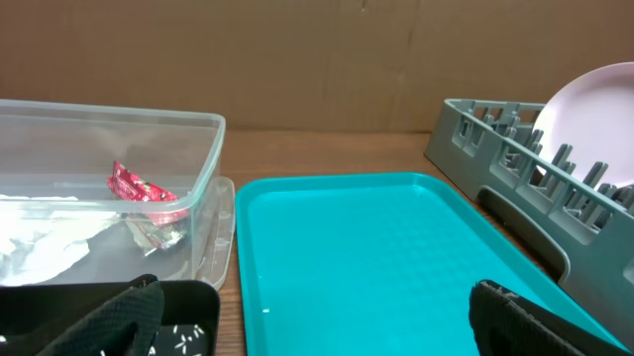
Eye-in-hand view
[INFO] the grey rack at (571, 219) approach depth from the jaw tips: 21.7 centimeters
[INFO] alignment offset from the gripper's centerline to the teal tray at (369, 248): Right by 5.5 centimeters, then down by 15.3 centimeters
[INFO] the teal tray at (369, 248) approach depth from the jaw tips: 21.4 centimeters
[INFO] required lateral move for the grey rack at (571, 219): Right
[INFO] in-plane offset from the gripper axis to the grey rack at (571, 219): Right by 27.1 centimeters, then down by 11.6 centimeters
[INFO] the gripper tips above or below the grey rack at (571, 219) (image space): Below
